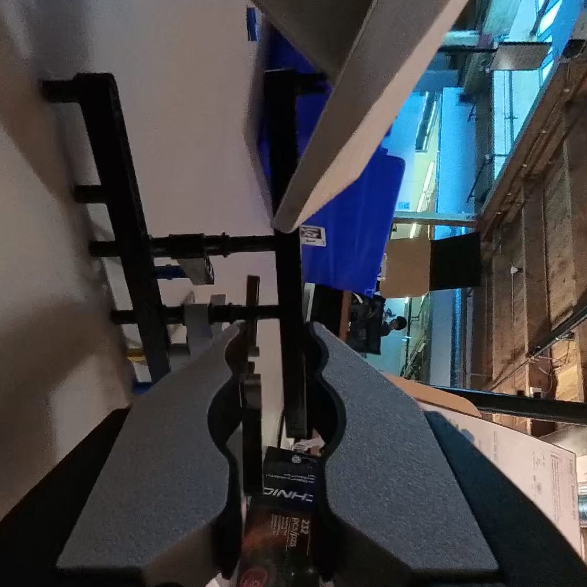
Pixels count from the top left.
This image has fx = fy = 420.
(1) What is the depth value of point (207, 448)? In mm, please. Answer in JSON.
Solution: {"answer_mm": 79}
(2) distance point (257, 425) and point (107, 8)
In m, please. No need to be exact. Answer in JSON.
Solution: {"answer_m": 0.14}
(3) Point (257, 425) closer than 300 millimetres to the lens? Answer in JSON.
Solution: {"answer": true}
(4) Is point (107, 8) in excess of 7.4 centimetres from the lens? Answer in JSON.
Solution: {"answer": true}
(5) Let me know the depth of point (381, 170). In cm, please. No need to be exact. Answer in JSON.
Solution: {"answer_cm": 32}
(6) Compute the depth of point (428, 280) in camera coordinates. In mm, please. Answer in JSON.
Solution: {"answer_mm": 2124}
